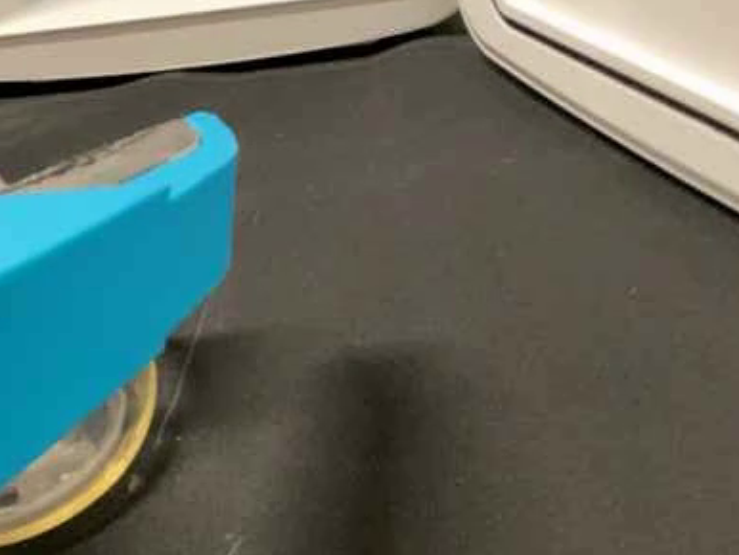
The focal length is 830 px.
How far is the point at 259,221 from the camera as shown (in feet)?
0.969

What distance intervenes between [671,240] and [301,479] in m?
0.142

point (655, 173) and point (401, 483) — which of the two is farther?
point (655, 173)

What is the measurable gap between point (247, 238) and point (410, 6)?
0.152 meters

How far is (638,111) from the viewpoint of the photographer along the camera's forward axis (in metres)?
0.291

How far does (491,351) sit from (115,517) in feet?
0.364

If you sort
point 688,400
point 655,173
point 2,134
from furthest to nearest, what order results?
point 2,134, point 655,173, point 688,400

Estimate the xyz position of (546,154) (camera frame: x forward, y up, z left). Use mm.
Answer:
(312, 45, -64)

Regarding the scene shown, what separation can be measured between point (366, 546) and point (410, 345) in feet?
0.213

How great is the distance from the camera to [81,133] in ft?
1.154

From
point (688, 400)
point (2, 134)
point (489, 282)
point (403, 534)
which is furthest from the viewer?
point (2, 134)

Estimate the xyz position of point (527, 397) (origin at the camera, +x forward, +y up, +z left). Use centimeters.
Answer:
(22.8, -3.2, -4.2)

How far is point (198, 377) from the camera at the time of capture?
0.239 meters

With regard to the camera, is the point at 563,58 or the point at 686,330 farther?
the point at 563,58

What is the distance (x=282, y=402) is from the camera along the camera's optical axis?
23.0 centimetres

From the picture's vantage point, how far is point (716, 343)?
9.40 inches

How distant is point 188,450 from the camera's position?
0.219 m

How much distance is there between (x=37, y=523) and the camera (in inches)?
6.97

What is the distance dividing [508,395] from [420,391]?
0.076 feet

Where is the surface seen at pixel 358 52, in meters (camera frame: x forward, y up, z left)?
(0.384, 0.104, 0.005)

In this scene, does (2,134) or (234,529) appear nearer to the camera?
(234,529)

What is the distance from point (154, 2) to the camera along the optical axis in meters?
0.376
